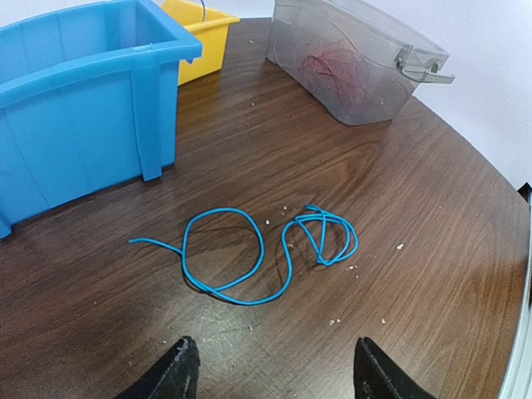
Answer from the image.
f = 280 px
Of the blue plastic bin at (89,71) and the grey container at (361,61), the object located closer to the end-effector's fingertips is the blue plastic bin.
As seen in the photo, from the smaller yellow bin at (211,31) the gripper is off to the right.
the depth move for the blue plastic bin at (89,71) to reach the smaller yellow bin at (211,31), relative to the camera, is farther
